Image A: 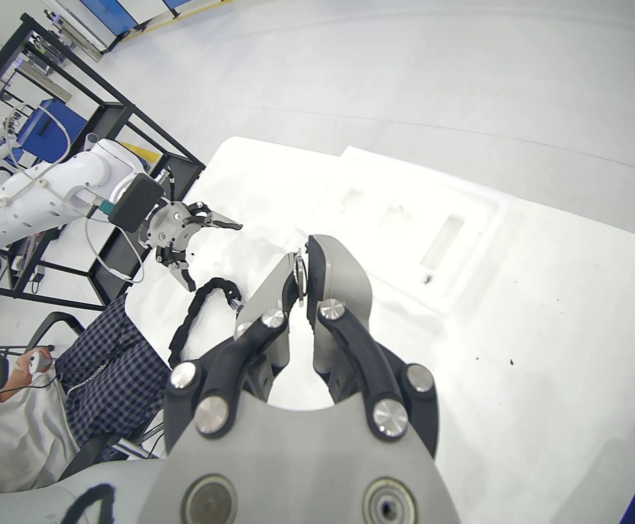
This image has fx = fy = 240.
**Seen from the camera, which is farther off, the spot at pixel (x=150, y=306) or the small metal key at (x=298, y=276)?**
spot at pixel (x=150, y=306)

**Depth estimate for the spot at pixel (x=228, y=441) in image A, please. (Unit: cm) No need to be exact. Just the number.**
5

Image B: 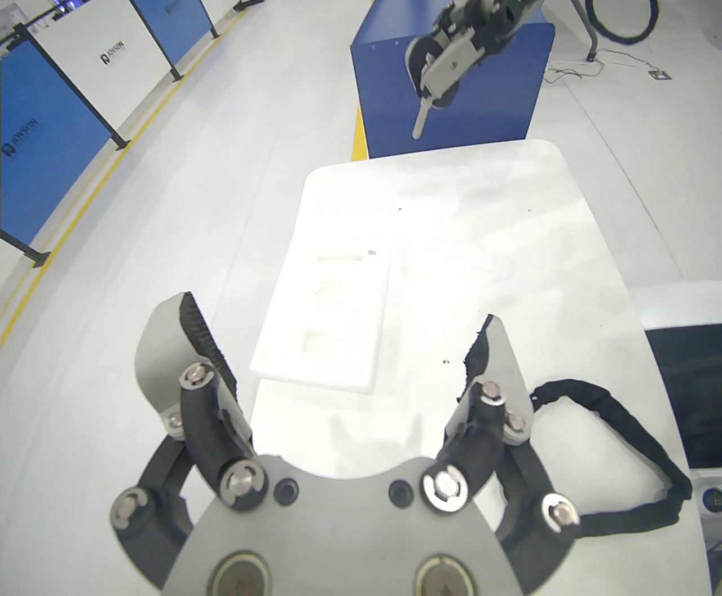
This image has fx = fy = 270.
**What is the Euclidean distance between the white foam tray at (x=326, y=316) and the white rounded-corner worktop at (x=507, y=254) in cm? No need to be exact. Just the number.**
34

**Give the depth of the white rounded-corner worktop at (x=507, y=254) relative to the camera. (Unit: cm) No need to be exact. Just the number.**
48

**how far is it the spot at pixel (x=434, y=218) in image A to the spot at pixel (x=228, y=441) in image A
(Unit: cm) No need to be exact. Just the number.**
40

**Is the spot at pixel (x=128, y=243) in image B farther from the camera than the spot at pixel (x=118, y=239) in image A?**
Yes

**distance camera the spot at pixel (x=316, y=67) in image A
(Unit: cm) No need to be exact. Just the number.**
161

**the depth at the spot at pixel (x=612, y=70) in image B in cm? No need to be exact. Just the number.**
158

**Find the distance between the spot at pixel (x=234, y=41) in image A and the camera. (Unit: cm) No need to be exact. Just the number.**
226

